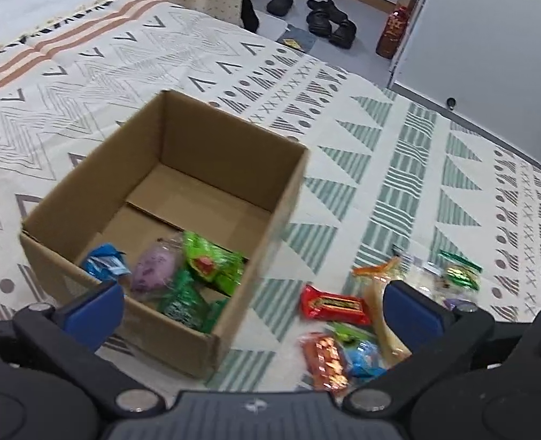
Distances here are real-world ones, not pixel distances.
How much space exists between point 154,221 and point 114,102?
0.694ft

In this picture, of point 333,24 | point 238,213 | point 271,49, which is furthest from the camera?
point 333,24

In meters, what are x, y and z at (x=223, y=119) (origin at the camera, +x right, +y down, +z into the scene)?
(-0.043, -0.091, 0.351)

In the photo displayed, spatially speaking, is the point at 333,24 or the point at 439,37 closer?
the point at 439,37

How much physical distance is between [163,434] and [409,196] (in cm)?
49.4

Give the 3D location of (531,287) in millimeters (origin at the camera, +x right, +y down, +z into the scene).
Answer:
(344, 96, 437)

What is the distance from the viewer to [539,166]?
1.486 metres

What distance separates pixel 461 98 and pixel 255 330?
1.570 meters

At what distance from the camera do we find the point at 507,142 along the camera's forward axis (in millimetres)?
1515

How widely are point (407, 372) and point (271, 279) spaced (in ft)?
0.986

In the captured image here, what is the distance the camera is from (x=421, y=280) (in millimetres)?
379

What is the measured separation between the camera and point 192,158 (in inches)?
15.50

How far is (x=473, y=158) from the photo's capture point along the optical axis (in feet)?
1.963

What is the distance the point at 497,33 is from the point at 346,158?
4.168 ft

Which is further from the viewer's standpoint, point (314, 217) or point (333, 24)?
point (333, 24)

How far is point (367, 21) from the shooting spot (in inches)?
83.95

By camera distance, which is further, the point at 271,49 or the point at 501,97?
the point at 501,97

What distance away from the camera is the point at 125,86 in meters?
0.510

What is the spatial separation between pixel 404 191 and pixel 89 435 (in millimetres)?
505

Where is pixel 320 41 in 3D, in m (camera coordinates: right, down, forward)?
(0.250, -0.862, 1.788)

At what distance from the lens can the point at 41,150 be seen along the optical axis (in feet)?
1.294

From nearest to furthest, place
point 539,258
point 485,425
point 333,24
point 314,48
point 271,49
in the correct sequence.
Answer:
point 485,425 → point 539,258 → point 271,49 → point 314,48 → point 333,24

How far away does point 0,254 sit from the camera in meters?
0.306
